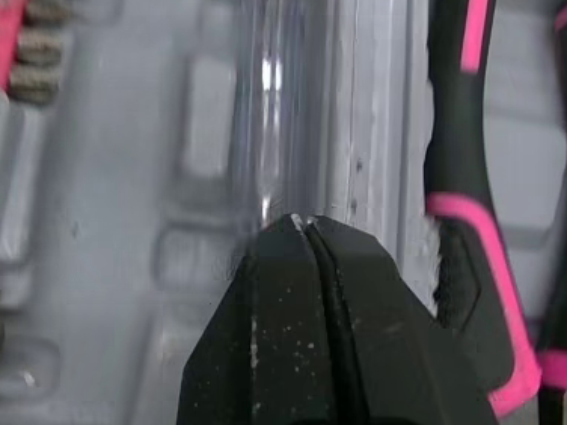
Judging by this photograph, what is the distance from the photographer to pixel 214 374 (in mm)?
63

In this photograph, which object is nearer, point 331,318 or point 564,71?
point 331,318

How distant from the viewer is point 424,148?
0.396ft

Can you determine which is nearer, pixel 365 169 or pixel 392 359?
pixel 392 359

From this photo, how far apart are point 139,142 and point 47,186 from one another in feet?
0.063

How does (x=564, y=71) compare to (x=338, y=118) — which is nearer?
(x=338, y=118)

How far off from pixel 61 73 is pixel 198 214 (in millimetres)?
40

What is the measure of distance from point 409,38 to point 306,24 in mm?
22

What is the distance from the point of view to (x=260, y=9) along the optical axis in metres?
0.123

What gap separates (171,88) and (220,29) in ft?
0.057

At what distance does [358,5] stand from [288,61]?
0.018 m

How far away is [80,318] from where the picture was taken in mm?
106

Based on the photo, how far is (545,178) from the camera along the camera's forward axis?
131mm

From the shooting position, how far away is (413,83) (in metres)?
0.121

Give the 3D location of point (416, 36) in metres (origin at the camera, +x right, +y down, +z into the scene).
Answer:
(0.028, -0.037, 0.124)

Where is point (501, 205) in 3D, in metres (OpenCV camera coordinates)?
(0.047, -0.001, 0.127)

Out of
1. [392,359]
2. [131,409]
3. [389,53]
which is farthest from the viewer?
[389,53]

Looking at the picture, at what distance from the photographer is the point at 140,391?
0.101m

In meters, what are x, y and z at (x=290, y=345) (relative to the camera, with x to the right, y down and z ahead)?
(0.001, 0.014, 0.063)

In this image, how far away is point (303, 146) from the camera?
117 millimetres

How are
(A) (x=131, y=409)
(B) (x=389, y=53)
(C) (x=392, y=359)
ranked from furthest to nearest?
(B) (x=389, y=53), (A) (x=131, y=409), (C) (x=392, y=359)

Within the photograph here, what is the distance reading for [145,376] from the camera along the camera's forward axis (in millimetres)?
101
